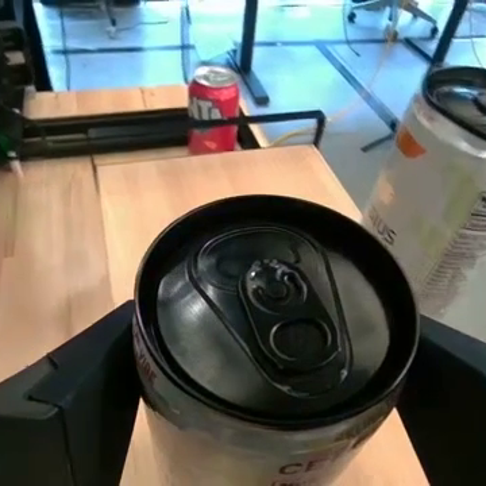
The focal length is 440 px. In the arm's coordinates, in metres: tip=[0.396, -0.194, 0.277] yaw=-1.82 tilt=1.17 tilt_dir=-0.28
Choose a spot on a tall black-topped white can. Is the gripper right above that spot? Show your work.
Tall black-topped white can: pixel (270, 336)
Spot straight below the gripper: (273, 316)
Offset right in the picture ≈ -0.005 m
Offset up in the picture ≈ -0.021 m
Picture right, in the arm's axes = (cos(yaw), sin(yaw)) = (cos(-1.82), sin(-1.82)) = (-0.247, -0.969)
Picture up, in the arm's axes = (-sin(yaw), cos(yaw)) = (0.969, -0.247)
Move = offset right × picture right + offset up × picture up = -0.005 × (-0.247, -0.969) + (-0.021) × (0.969, -0.247) = (-0.019, 0.010) m
Target = tip + move = (0.396, -0.194) + (-0.019, 0.010) = (0.377, -0.184) m
Length of the move = √((-0.019)² + 0.010²) = 0.021 m
Lined up (within 0.02 m)? 0.021 ≥ 0.02, so no
